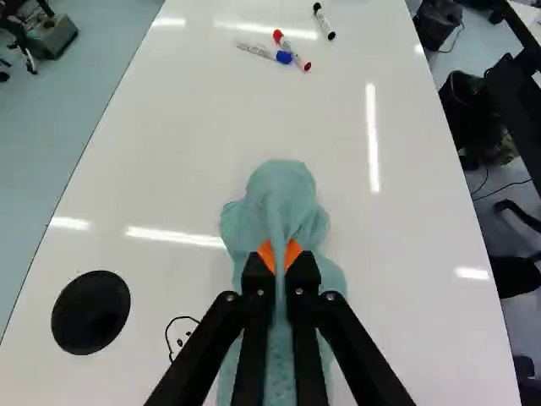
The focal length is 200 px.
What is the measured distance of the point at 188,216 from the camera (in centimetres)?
27.7

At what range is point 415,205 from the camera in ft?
0.986

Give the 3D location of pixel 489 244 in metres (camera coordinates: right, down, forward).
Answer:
(1.199, 0.192, 1.115)

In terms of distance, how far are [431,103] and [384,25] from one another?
0.827 feet

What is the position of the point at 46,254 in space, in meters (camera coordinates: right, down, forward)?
(-0.295, 0.055, 0.250)

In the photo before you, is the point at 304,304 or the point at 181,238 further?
the point at 181,238

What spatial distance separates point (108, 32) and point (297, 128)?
2288mm

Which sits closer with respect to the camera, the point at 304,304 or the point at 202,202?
the point at 304,304

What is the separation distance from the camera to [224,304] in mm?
119

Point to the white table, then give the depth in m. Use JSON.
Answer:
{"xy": [187, 135], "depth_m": 0.325}

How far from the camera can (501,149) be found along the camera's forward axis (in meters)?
1.178

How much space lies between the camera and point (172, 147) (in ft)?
1.036

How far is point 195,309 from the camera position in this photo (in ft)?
0.776

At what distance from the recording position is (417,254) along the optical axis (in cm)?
27.4

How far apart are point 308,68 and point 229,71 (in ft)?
0.505

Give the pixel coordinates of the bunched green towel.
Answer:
(281,193)

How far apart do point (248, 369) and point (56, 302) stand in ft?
0.952

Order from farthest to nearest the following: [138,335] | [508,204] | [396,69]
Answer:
1. [508,204]
2. [396,69]
3. [138,335]

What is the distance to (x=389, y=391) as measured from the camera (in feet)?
0.256
